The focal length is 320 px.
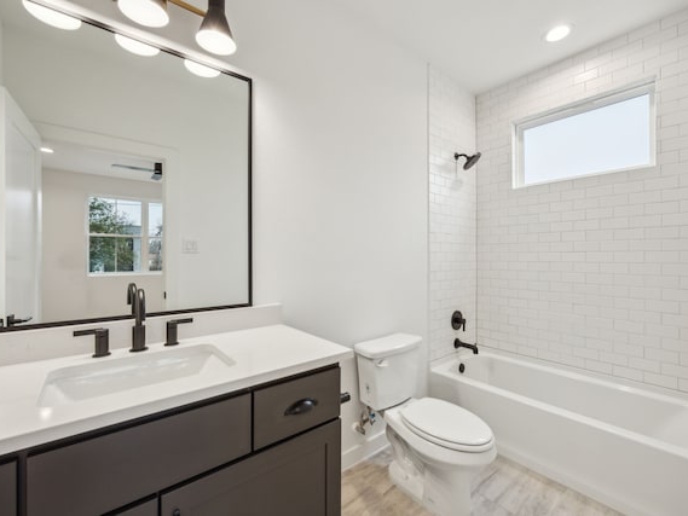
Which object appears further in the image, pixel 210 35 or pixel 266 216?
pixel 266 216

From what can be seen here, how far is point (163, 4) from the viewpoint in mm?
1157

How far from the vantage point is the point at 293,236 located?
1.69 metres

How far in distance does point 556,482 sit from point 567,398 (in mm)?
629

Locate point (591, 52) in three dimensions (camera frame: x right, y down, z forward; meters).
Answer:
(1.75, -1.45, 2.18)

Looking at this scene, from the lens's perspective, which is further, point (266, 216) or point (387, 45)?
point (387, 45)

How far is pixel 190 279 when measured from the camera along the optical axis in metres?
1.41

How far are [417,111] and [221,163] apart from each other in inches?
59.6

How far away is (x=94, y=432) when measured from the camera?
0.70 meters

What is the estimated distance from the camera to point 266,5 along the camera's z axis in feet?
5.17

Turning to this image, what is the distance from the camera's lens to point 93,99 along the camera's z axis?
1191 mm

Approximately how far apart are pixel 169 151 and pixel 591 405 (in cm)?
289

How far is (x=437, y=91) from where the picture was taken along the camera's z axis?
2452 mm

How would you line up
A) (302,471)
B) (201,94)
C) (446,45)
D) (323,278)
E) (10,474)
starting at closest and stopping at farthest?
(10,474), (302,471), (201,94), (323,278), (446,45)

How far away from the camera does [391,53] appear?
7.00ft

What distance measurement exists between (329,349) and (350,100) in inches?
59.0

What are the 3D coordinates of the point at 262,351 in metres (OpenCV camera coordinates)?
(-0.29, 0.34, 1.16)

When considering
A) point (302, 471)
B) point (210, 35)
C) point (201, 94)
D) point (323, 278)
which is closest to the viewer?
point (302, 471)

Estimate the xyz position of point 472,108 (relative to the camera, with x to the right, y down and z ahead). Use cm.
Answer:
(115, -134, 281)

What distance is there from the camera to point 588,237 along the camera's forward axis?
2208mm

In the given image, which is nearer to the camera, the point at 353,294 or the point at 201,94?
the point at 201,94

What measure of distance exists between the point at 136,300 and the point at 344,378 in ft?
3.85

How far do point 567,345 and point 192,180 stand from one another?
2663 millimetres
